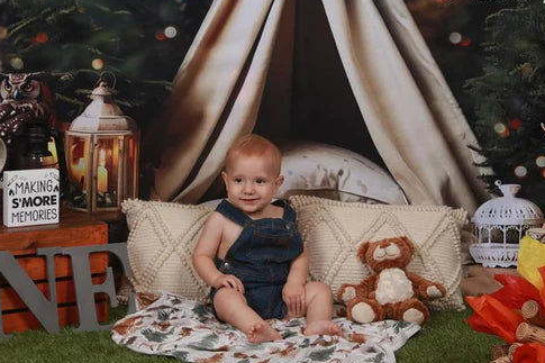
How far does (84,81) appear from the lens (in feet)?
11.0

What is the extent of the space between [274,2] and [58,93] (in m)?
0.87

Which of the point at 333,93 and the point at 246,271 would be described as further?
the point at 333,93

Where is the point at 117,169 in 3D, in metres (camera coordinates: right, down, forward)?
(-0.56, -0.05, 3.28)

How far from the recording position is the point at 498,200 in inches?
138

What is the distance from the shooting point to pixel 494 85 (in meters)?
3.50

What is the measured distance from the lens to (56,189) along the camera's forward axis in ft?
9.25

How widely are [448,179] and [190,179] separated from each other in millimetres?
1000

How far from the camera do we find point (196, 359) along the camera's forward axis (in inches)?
94.5

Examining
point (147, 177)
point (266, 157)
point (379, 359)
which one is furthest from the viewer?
point (147, 177)

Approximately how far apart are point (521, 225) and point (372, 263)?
859 mm

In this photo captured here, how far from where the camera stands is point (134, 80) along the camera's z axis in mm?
3397

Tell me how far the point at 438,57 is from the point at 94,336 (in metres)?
1.70

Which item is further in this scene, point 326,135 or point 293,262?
point 326,135

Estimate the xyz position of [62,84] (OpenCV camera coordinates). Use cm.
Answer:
(-78, -36, 334)

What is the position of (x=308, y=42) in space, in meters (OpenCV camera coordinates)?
(0.14, -0.53, 3.45)

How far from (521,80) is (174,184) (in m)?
1.41

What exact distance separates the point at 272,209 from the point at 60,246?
2.23ft

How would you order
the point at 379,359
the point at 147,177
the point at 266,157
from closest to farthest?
the point at 379,359, the point at 266,157, the point at 147,177

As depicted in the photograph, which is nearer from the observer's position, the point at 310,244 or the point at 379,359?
the point at 379,359

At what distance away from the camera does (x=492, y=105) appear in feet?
11.5

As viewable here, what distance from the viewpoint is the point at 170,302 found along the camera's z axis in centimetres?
282

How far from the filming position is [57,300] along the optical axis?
9.10 ft
